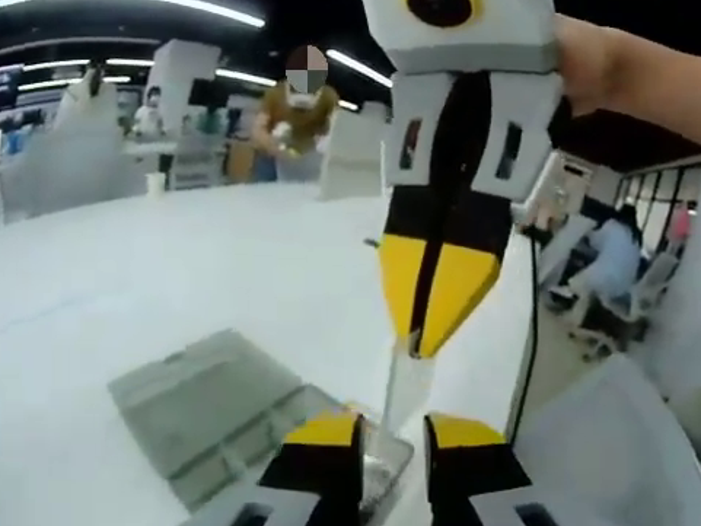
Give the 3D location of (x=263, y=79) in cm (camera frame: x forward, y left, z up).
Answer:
(392.8, 137.8, 274.1)

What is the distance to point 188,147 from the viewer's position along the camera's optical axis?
2.513m

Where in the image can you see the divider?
[392,382]

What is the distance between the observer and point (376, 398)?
0.327m

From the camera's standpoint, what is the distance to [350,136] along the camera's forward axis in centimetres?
123.7

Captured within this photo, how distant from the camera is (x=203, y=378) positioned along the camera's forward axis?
280mm

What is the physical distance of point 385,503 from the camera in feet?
0.669

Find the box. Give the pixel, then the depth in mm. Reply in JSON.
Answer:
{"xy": [222, 417], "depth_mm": 237}

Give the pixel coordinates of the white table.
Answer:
(83,306)

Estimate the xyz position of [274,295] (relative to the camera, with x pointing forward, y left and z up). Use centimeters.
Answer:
(49.9, 12.5, -5.1)

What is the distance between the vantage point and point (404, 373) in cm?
12.3

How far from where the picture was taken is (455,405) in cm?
33.0

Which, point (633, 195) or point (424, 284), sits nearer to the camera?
point (424, 284)

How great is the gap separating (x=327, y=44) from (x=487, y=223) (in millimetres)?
5151

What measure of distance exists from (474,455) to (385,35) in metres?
0.156

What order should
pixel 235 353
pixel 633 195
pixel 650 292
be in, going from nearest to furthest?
pixel 235 353, pixel 650 292, pixel 633 195

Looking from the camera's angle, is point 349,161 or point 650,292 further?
point 650,292

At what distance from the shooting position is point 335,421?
9.8 centimetres

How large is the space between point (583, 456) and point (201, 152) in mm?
3234

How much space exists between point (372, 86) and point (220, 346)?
5015mm
